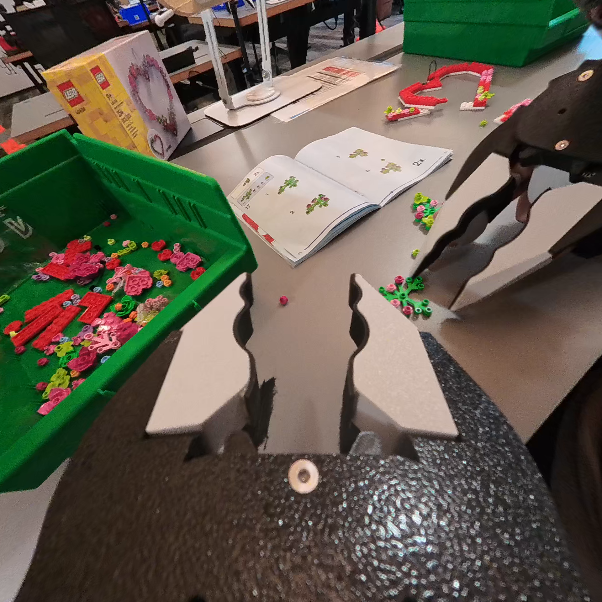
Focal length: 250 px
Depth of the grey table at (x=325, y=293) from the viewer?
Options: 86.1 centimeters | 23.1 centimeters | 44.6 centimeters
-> 23.1 centimeters
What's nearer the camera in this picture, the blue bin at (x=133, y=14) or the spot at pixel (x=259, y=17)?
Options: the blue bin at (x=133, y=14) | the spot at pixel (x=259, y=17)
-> the spot at pixel (x=259, y=17)
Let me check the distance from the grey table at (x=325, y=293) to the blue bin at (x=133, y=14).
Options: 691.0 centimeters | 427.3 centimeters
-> 427.3 centimeters
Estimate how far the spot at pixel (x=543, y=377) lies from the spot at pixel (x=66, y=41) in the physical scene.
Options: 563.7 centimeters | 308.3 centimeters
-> 308.3 centimeters
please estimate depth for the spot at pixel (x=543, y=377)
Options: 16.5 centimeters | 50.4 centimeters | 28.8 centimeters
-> 16.5 centimeters
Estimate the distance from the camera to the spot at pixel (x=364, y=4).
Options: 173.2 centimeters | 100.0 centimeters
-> 173.2 centimeters
